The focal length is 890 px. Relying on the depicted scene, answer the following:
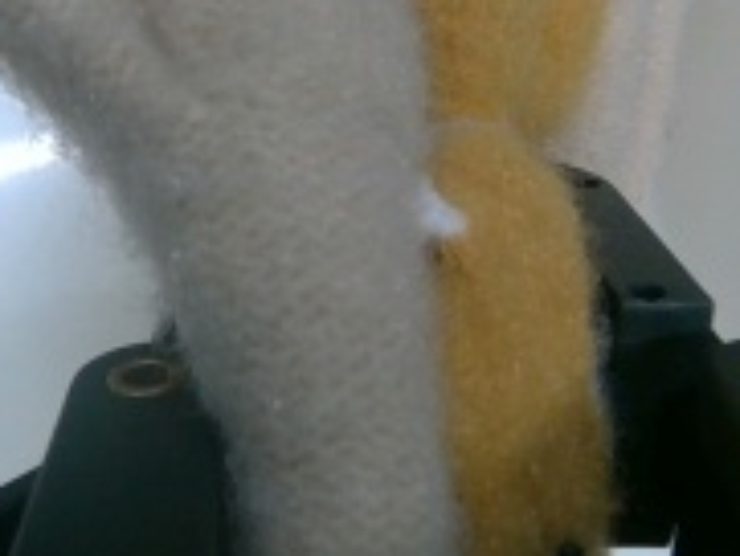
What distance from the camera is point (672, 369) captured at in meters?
0.078

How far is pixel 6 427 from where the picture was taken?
19.7cm

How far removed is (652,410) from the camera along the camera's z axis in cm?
7.9

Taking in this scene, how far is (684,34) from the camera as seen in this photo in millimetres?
223

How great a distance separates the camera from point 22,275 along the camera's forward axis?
7.96 inches
